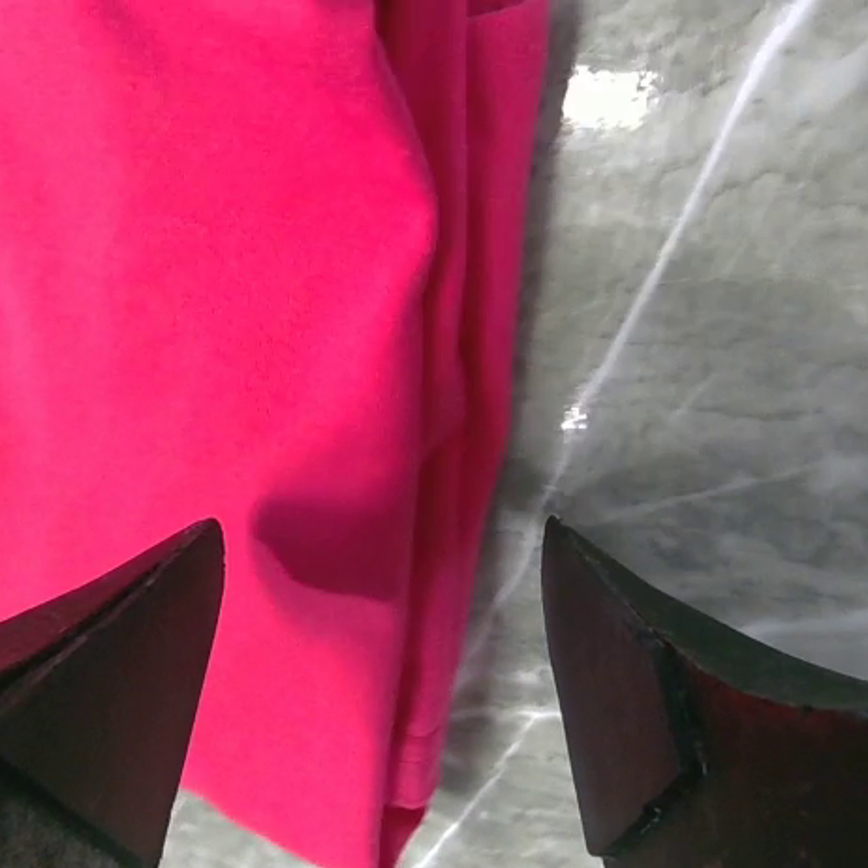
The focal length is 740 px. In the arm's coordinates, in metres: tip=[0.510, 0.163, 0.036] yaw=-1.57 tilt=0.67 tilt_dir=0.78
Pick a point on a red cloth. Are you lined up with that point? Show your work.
Red cloth: at (147, 267)
Where the gripper would land, going straight down: (378, 538)
Gap right in the image ≈ -0.043 m
Gap up in the image ≈ 0.053 m
Image right, in the arm's axes = (cos(yaw), sin(yaw)) = (cos(-1.57), sin(-1.57)) = (0.001, -1.000)
Image up, in the arm's axes = (-sin(yaw), cos(yaw)) = (1.000, 0.001)
Move = gap right * image right + gap up * image up = -0.043 * (0.001, -1.000) + 0.053 * (1.000, 0.001) = (0.053, 0.043) m
Goal = tip + move = (0.510, 0.163) + (0.053, 0.043) = (0.563, 0.206) m
Distance to move = sqrt(0.053^2 + 0.043^2) = 0.068 m
Lined up (within 0.02 m)? 0.068 >= 0.02, so no
